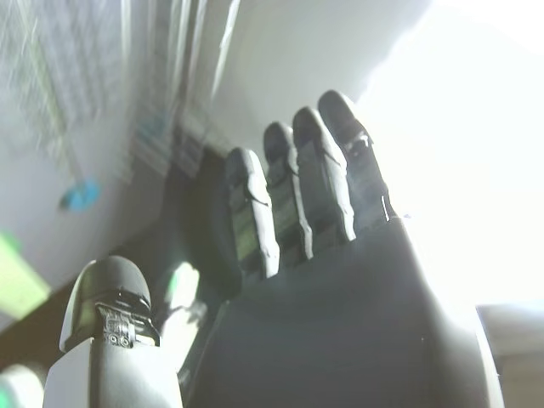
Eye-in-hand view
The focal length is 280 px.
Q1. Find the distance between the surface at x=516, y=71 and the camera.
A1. 31.9 centimetres

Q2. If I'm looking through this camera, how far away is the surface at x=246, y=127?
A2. 50.2 centimetres

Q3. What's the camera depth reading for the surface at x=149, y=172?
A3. 56.7 centimetres

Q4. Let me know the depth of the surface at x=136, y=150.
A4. 48.3 centimetres

